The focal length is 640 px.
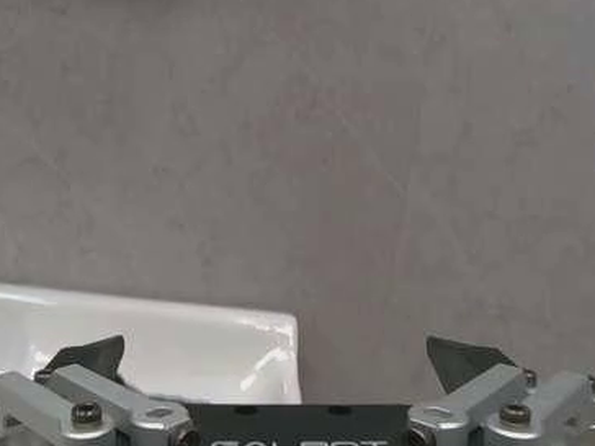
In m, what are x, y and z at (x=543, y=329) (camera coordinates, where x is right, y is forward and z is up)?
(0.219, 0.595, -0.095)

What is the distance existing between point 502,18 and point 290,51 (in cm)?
17.1

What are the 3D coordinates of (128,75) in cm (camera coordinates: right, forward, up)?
(-13.4, 49.2, 11.6)

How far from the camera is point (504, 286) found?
58.0 cm

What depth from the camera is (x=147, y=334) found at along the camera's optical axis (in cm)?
51.8

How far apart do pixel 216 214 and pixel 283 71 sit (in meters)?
0.130

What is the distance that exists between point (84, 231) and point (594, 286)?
448 millimetres

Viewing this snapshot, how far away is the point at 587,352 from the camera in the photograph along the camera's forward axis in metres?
0.607

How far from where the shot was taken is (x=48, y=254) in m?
0.522

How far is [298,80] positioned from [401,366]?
27.3cm

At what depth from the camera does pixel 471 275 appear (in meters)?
0.574

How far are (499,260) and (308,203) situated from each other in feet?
0.580

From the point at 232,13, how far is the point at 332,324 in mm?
277

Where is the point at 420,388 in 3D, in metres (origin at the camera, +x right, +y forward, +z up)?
(0.111, 0.599, -0.151)

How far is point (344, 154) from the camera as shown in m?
0.531

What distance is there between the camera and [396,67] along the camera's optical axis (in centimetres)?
51.7

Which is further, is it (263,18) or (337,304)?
(337,304)

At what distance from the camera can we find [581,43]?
52.8 centimetres

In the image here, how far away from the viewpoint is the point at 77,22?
47.6 centimetres
